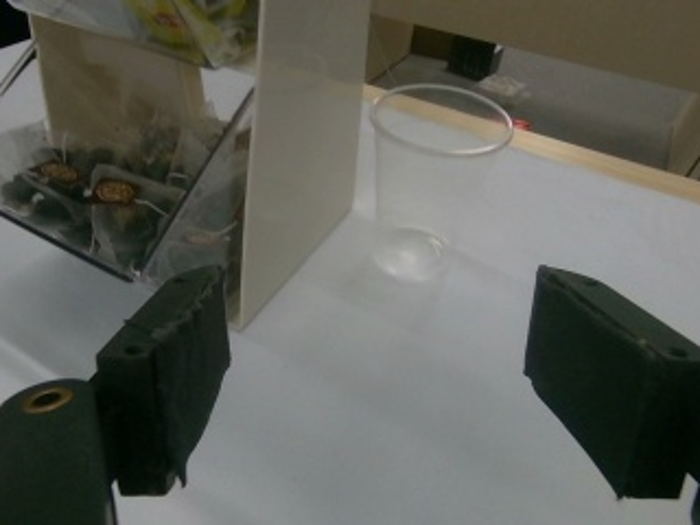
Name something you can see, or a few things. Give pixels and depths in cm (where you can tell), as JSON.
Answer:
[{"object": "clear plastic cup", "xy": [434, 182]}, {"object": "tea bags", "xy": [106, 197], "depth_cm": 21.2}]

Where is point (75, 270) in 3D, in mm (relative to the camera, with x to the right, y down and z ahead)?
(-161, 5, 273)

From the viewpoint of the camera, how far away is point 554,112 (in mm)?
1826

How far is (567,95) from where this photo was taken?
1.932 meters

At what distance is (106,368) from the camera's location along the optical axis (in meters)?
0.065

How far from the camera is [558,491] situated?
0.206m

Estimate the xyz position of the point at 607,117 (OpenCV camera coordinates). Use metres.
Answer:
(0.972, -0.551, 1.824)

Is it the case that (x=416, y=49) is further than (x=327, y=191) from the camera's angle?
Yes

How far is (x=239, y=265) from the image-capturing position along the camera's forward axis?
9.13 inches

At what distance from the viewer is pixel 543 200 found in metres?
0.352

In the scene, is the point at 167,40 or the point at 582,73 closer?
the point at 167,40

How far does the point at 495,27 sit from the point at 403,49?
0.706 meters

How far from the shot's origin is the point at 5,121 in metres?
0.222

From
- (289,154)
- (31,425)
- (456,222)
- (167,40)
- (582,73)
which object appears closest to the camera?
(31,425)

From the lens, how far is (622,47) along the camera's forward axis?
1295mm

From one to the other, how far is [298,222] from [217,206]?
5.5 centimetres

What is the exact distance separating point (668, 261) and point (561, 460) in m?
0.175

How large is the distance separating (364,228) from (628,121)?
6.217 feet
